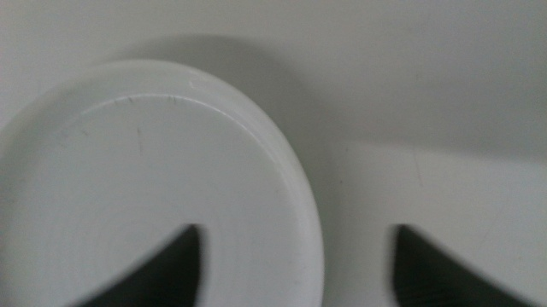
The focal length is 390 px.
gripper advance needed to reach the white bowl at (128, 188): 0.078 m
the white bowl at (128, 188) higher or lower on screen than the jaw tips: higher
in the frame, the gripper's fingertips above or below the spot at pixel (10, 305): above
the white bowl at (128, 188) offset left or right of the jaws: 0.080 m to the left
